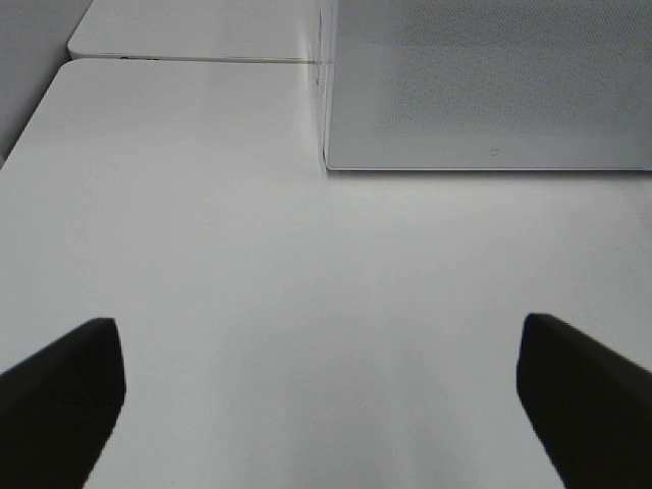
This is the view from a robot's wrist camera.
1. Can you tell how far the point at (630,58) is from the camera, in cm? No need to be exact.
44
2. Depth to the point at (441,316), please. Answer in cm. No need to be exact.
42
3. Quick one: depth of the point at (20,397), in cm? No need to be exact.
8
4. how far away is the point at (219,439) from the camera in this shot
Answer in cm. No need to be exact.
35
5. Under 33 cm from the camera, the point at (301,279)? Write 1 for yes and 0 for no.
0
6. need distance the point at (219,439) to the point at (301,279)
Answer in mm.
146
